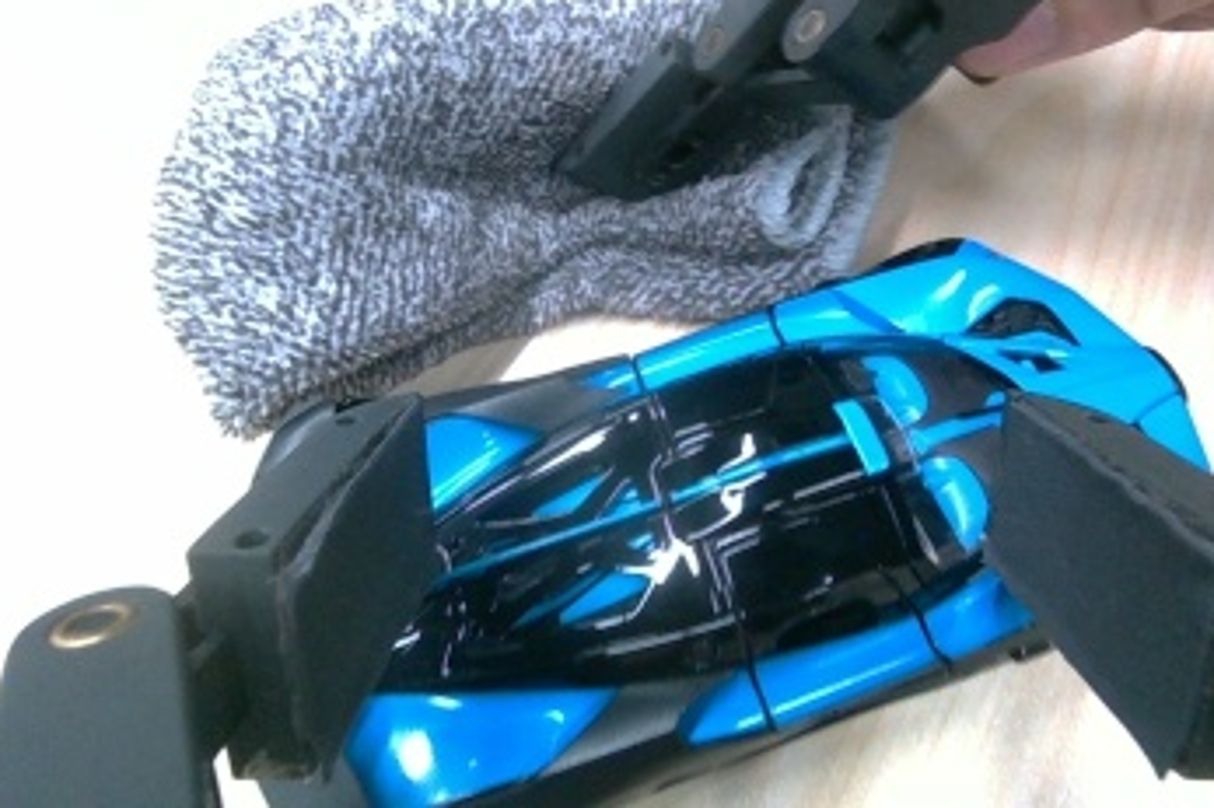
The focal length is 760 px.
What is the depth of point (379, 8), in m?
0.125
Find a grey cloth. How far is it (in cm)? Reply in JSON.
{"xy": [379, 236], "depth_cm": 11.1}
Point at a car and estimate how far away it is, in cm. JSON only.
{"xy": [718, 582], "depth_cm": 8.6}
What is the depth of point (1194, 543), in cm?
6.1
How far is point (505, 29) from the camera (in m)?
0.129
